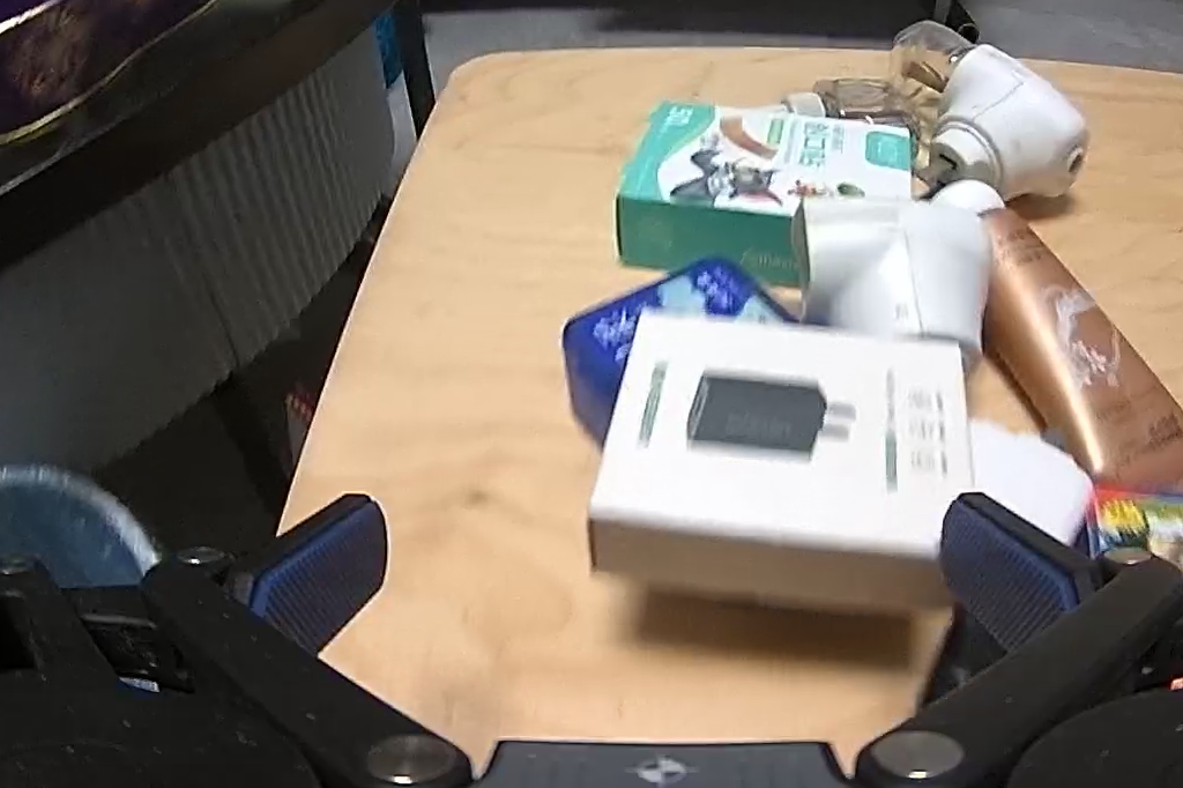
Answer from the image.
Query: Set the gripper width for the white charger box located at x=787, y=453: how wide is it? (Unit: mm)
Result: Approximately 74 mm
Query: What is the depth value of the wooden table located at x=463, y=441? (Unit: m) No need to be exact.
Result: Approximately 0.25 m
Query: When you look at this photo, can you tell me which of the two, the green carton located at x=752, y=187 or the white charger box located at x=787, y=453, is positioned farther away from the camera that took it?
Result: The green carton
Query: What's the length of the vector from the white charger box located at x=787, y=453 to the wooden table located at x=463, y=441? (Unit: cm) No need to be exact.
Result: Approximately 11 cm
